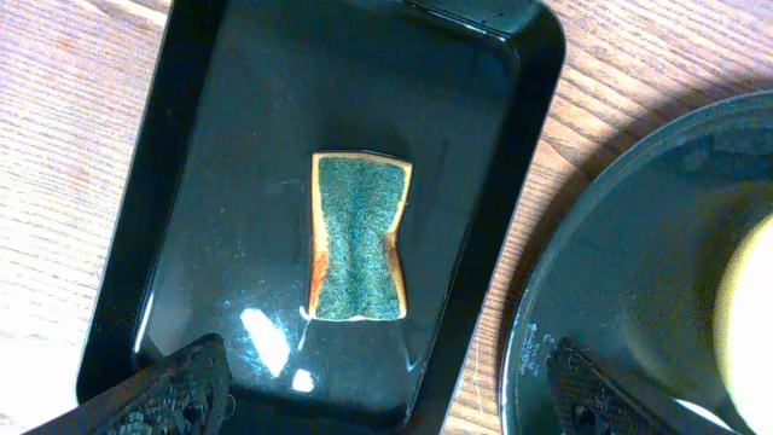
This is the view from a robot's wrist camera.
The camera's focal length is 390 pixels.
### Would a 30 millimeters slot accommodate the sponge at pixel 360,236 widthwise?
No

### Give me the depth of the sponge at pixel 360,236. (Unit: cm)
22.0 centimeters

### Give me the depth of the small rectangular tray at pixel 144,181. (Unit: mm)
195 millimeters

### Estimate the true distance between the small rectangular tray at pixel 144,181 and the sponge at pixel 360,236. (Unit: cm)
11.3 centimeters

